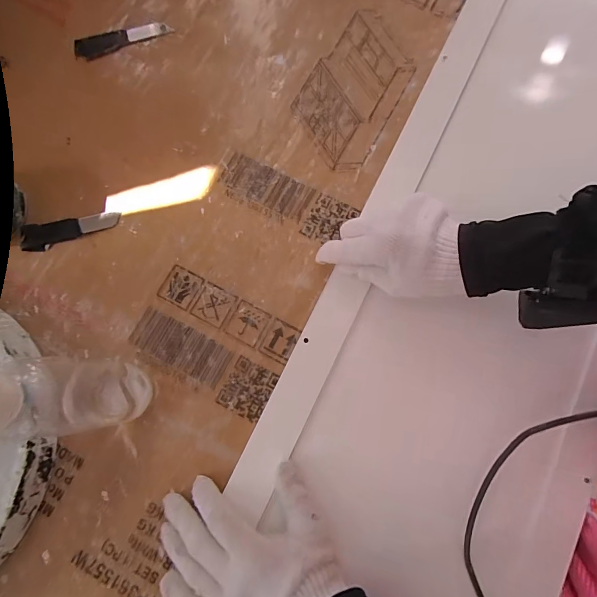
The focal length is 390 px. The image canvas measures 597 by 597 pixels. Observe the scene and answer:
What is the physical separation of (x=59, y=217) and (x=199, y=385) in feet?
0.75

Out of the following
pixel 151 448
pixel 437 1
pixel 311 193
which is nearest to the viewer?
pixel 151 448

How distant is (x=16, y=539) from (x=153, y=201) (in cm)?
33.2

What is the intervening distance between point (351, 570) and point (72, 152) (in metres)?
0.49

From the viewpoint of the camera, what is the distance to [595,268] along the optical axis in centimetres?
27.7

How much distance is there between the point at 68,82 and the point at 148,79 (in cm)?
9.0

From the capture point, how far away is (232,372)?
378 millimetres

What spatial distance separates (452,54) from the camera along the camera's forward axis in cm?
43.4

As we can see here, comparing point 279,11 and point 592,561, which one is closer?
point 592,561

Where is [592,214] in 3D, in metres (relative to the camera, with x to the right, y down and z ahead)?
(0.204, -0.058, 0.269)

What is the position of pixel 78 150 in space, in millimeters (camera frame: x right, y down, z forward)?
(-237, -160, 420)

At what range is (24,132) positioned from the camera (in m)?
0.42

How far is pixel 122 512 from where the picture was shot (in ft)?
1.15

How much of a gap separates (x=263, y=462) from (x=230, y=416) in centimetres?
5.4

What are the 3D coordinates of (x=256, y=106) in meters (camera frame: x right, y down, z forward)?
(-0.047, -0.216, 0.438)

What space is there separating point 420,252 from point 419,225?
0.073 ft

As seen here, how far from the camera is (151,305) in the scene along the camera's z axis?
0.39 metres

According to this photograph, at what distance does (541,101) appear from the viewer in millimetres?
433

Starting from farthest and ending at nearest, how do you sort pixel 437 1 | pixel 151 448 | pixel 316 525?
1. pixel 437 1
2. pixel 151 448
3. pixel 316 525

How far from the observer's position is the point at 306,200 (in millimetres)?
415

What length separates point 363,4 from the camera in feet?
1.50

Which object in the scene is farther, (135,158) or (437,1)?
(437,1)
